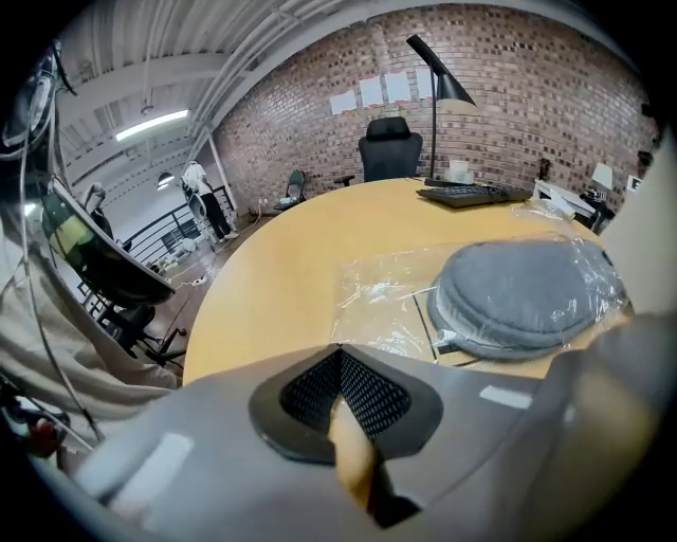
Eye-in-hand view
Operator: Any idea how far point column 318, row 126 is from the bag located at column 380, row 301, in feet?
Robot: 7.5
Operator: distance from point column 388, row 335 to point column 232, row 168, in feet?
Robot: 14.6
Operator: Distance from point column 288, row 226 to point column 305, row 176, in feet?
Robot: 7.3
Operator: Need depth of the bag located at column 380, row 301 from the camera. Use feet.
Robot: 0.5
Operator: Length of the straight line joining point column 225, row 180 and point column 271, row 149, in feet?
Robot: 6.9
